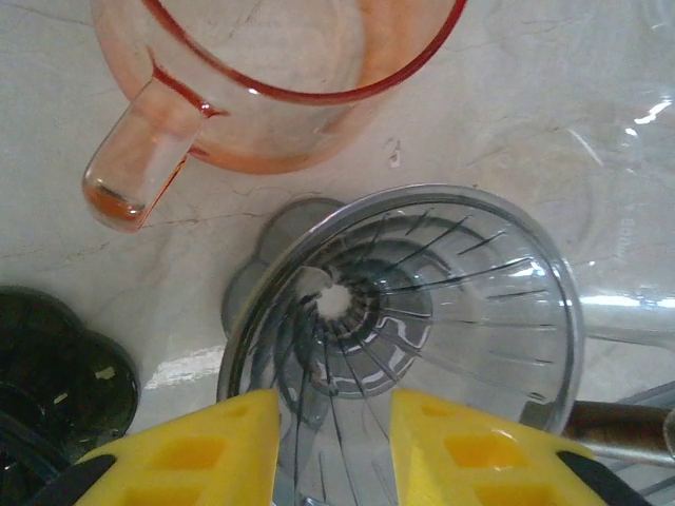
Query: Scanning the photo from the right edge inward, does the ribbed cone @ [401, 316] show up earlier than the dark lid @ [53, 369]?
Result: Yes.
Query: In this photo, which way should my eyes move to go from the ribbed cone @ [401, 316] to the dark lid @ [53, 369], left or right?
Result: Left.
